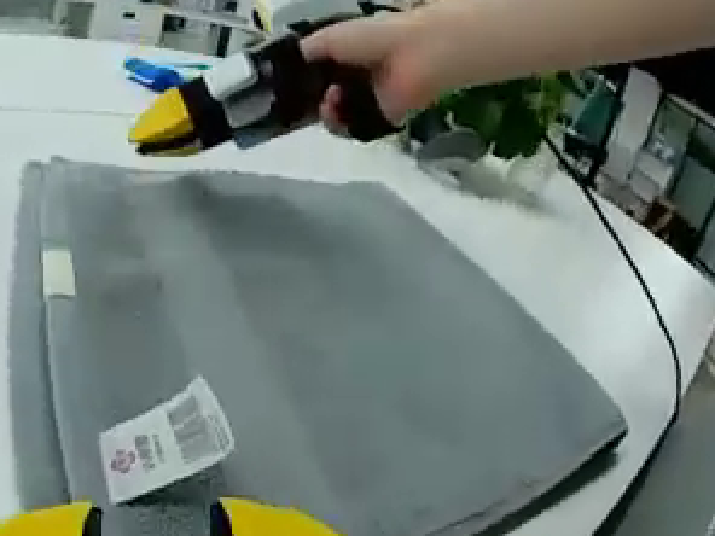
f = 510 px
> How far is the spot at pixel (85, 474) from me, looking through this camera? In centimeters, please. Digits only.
14.4
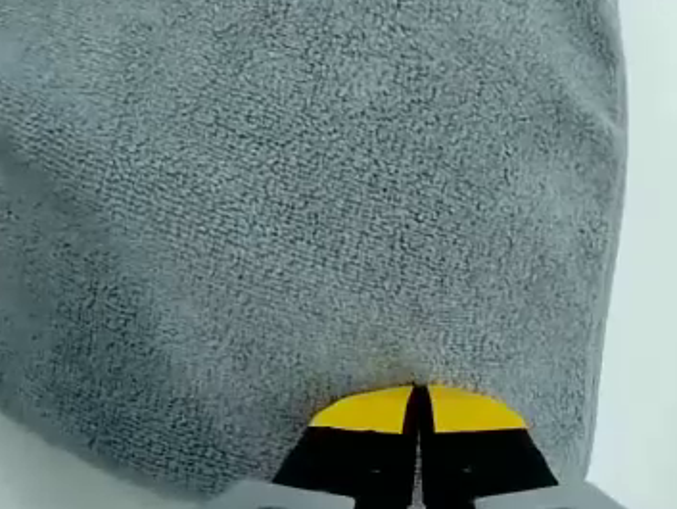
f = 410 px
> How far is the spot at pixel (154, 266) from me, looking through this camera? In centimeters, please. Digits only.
10.7
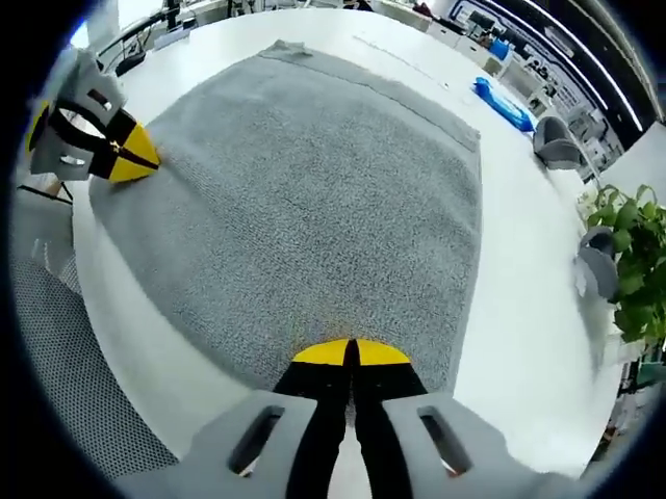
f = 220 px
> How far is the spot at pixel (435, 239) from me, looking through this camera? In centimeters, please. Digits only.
15.5
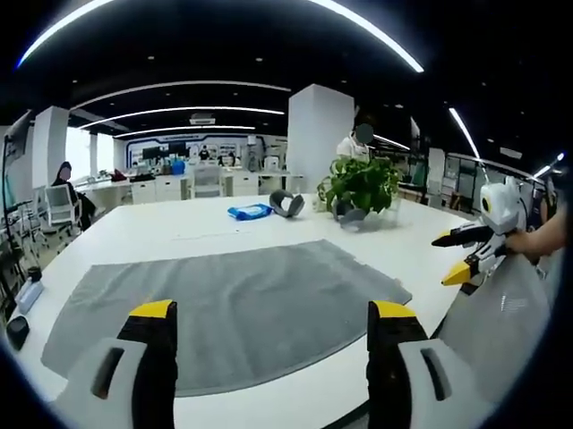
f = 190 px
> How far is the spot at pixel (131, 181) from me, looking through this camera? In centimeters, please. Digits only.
219.9
